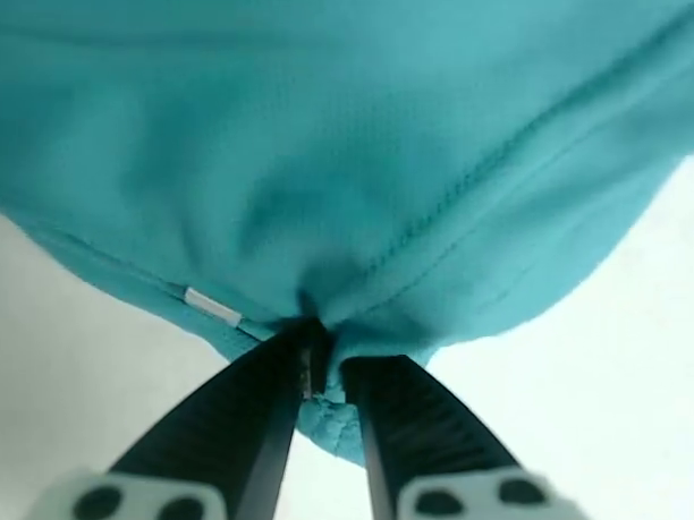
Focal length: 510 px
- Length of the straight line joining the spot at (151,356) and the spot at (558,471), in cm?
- Roughly 12.5 centimetres in a straight line.
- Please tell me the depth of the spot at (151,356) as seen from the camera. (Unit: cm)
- Roughly 14.5 centimetres from the viewpoint.
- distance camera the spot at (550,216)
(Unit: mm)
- I'd say 125 millimetres.
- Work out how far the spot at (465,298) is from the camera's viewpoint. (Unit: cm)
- Approximately 12.7 centimetres.
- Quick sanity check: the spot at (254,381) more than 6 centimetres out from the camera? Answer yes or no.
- yes
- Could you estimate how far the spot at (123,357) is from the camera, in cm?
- 14.5 centimetres.
